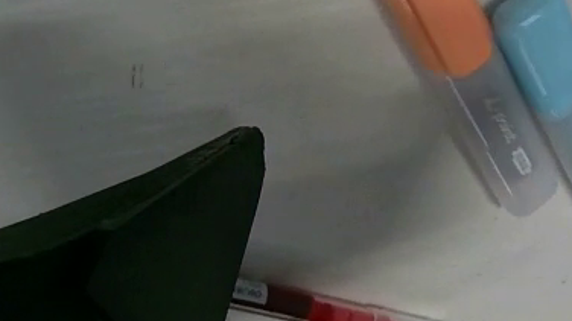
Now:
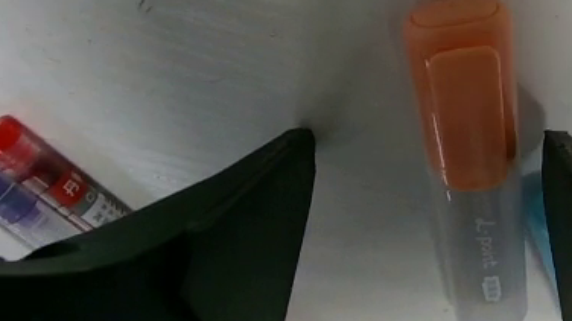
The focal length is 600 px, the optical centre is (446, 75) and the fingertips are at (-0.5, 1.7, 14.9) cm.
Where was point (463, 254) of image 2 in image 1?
[487, 140]
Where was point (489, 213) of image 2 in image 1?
[492, 89]
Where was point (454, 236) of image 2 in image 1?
[473, 127]
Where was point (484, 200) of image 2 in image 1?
[483, 77]
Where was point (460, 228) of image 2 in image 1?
[475, 117]
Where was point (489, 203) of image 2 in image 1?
[488, 79]
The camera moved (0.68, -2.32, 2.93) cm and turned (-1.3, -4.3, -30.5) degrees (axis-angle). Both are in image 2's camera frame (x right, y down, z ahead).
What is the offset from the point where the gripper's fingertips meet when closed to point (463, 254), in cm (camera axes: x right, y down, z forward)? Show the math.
Same point in image 1: (487, 140)
Lens distortion: small
With the camera's turn undone = (487, 140) rotated by (1.3, 4.3, 30.5) degrees = (495, 151)
Disparity in y = 151 − 254 = -103 px
Pixels from centre = 151 − 75 = 76 px
Depth = (focal length × move down − pixels from centre × move ahead) ÷ disparity = (600 × (-2.32) − 76 × 2.93) ÷ (-103) = (-1392 − 222.68) ÷ (-103) = -1614.68 ÷ (-103) = 15.7 cm
Right of the camera = (x − centre x) × depth ÷ focal length = (463 − 446) × 15.7 ÷ 600 = 0.4 cm
Down from the camera = (y − centre y) × depth ÷ focal length = (254 − 75) × 15.7 ÷ 600 = 4.7 cm
Offset = (right, down, depth) − fingertips = (0.4, 4.7, 15.7) − (-0.5, 1.7, 14.9) = (0.9, 3.0, 0.8) cm
Is that point where the fingertips would close? no
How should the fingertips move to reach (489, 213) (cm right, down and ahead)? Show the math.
Same point in image 1: (492, 89)
Lens distortion: small
With the camera's turn undone = (492, 89) rotated by (1.3, 4.3, 30.5) degrees = (525, 109)
Disparity in y = 109 − 213 = -104 px
Pixels from centre = 109 − 75 = 34 px
Depth = (focal length × move down − pixels from centre × move ahead) ÷ disparity = (600 × (-2.32) − 34 × 2.93) ÷ (-104) = (-1392 − 99.62) ÷ (-104) = -1491.62 ÷ (-104) = 14.3 cm
Right of the camera = (x − centre x) × depth ÷ focal length = (489 − 446) × 14.3 ÷ 600 = 1.0 cm
Down from the camera = (y − centre y) × depth ÷ focal length = (213 − 75) × 14.3 ÷ 600 = 3.3 cm
Offset = (right, down, depth) − fingertips = (1.0, 3.3, 14.3) − (-0.5, 1.7, 14.9) = (1.5, 1.6, -0.6) cm
Is that point where the fingertips would close? yes
